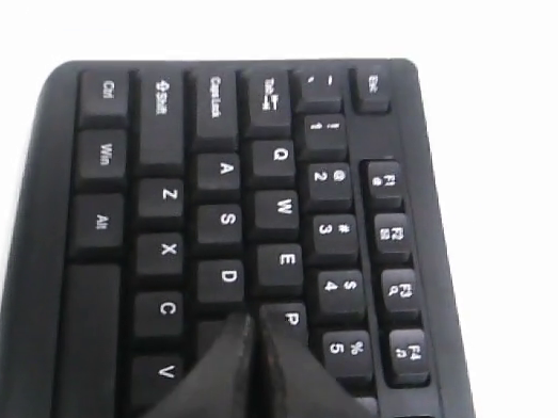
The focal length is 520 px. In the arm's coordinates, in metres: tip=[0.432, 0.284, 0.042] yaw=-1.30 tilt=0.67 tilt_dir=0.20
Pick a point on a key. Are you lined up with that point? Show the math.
Key: at (161, 86)
Spot straight below the gripper: (239, 385)
Offset right in the picture ≈ -0.031 m
Offset up in the picture ≈ 0.101 m
Picture right, in the arm's axes = (cos(yaw), sin(yaw)) = (cos(-1.30), sin(-1.30)) = (0.267, -0.964)
Picture up, in the arm's axes = (-sin(yaw), cos(yaw)) = (0.964, 0.267)
Move = offset right * picture right + offset up * picture up = -0.031 * (0.267, -0.964) + 0.101 * (0.964, 0.267) = (0.089, 0.057) m
Target = tip + move = (0.432, 0.284) + (0.089, 0.057) = (0.521, 0.341) m
Distance to move = sqrt(0.089^2 + 0.057^2) = 0.106 m
Lined up (within 0.02 m)? 0.106 >= 0.02, so no
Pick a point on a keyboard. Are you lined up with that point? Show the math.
Keyboard: at (194, 193)
Spot straight below the gripper: (239, 385)
Offset right in the picture ≈ -0.018 m
Offset up in the picture ≈ 0.060 m
Picture right, in the arm's axes = (cos(yaw), sin(yaw)) = (cos(-1.30), sin(-1.30)) = (0.267, -0.964)
Picture up, in the arm's axes = (-sin(yaw), cos(yaw)) = (0.964, 0.267)
Move = offset right * picture right + offset up * picture up = -0.018 * (0.267, -0.964) + 0.060 * (0.964, 0.267) = (0.053, 0.033) m
Target = tip + move = (0.432, 0.284) + (0.053, 0.033) = (0.485, 0.317) m
Distance to move = sqrt(0.053^2 + 0.033^2) = 0.062 m
Lined up (within 0.02 m)? 0.062 >= 0.02, so no
